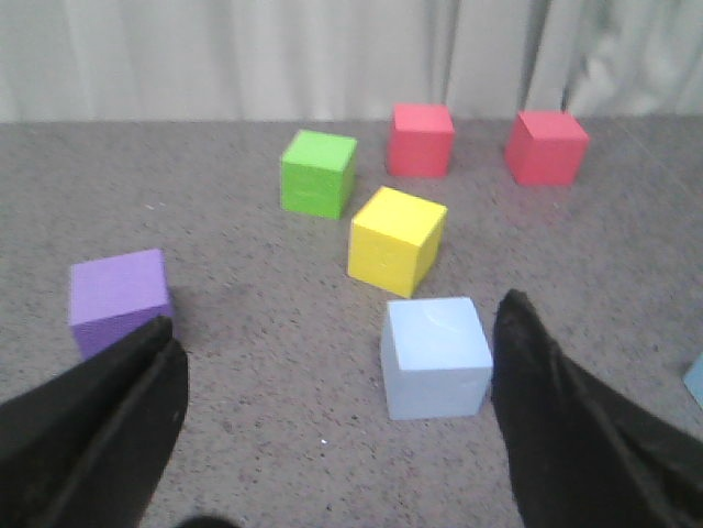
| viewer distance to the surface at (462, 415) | 0.373 meters |
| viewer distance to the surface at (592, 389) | 0.083 meters |
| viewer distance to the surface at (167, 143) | 0.627 meters |
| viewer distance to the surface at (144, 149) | 0.616 meters |
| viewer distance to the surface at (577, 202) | 0.570 meters |
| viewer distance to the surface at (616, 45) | 0.669 meters |
